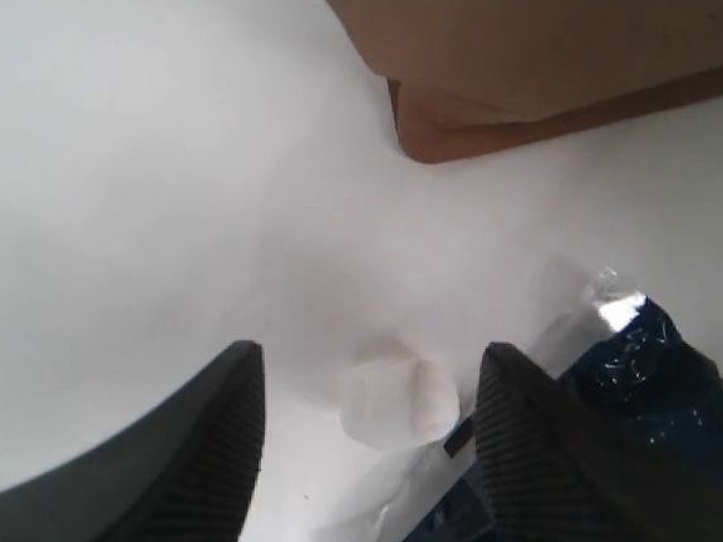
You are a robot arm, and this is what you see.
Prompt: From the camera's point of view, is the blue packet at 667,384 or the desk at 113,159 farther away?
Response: the desk

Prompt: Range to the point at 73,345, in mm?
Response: approximately 190 mm

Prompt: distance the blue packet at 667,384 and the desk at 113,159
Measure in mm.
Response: approximately 166 mm

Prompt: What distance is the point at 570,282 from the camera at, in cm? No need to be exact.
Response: approximately 15 cm

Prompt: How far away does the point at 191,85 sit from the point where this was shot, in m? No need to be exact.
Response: approximately 0.19 m

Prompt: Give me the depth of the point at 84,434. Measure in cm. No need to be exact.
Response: approximately 18 cm

